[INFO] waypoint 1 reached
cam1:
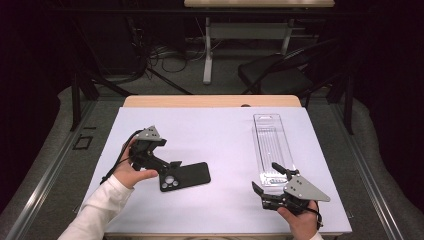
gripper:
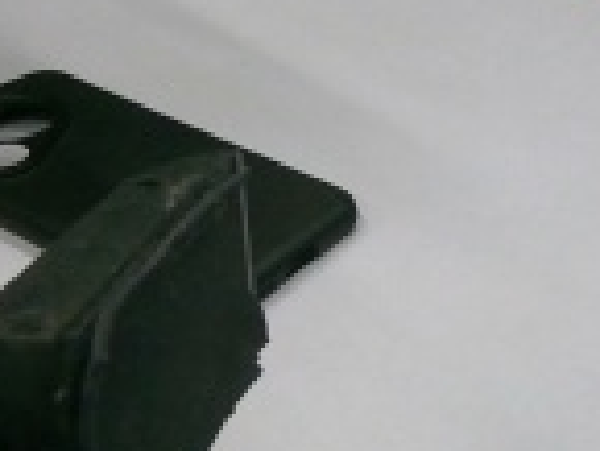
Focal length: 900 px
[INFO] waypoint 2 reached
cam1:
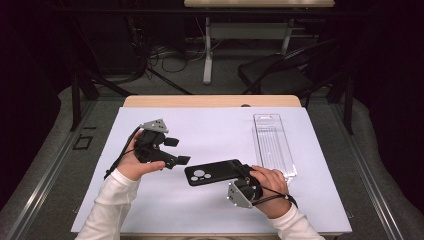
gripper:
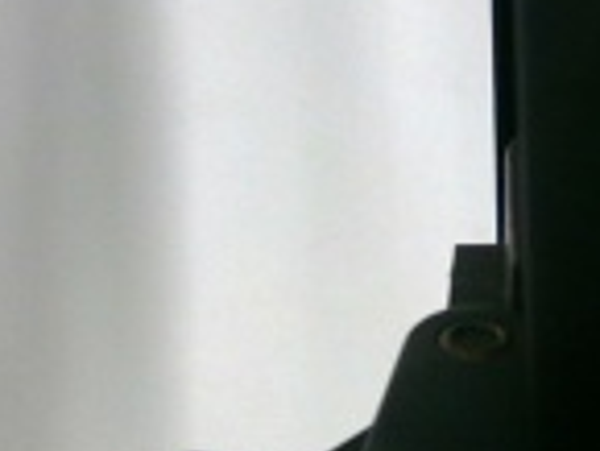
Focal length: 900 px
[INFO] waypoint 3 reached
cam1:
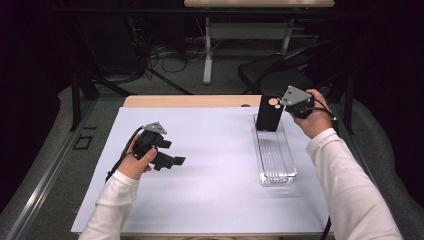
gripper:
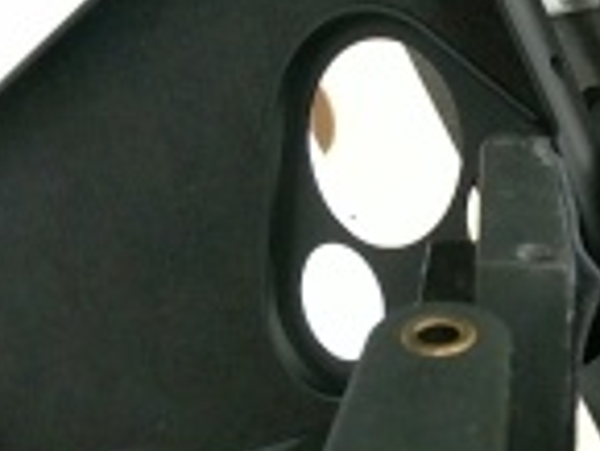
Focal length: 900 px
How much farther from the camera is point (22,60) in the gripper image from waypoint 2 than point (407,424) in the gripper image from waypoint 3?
12.5 cm
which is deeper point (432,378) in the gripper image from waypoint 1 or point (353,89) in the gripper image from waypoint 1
point (353,89) in the gripper image from waypoint 1
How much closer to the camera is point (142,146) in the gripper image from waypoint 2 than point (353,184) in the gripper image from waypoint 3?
15.6 cm
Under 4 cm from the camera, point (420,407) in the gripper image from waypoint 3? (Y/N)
N
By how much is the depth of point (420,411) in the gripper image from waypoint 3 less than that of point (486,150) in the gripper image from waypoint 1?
30.3 cm
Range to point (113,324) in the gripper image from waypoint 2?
19.9 cm
